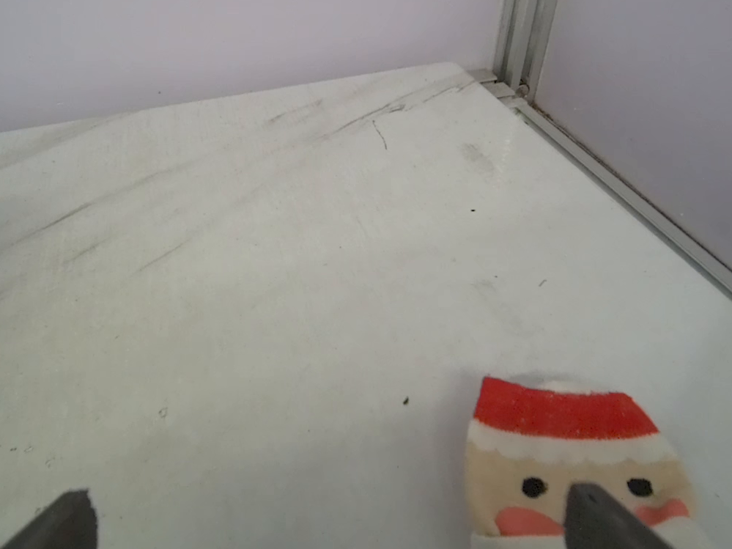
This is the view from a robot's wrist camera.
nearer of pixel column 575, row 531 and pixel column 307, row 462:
Pixel column 575, row 531.
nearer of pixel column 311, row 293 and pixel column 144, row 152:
Pixel column 311, row 293.
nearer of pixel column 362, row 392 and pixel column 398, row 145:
Pixel column 362, row 392.
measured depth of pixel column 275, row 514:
17.2 centimetres.
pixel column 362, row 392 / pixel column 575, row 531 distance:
11.4 centimetres.
